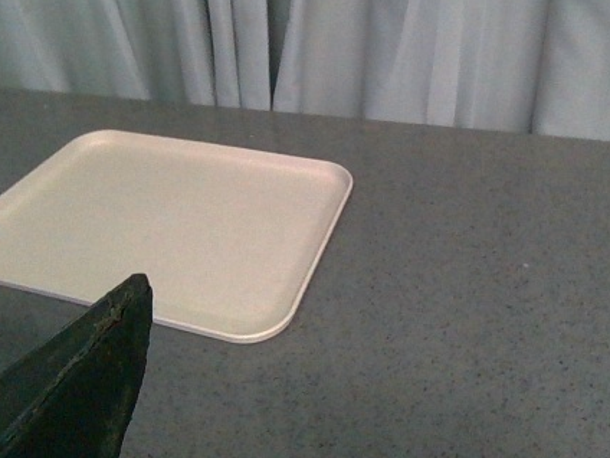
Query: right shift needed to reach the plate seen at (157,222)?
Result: no
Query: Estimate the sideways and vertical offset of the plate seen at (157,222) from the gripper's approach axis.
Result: left 0.173 m / down 0.228 m
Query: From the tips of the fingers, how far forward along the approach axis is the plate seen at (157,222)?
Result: around 0.337 m
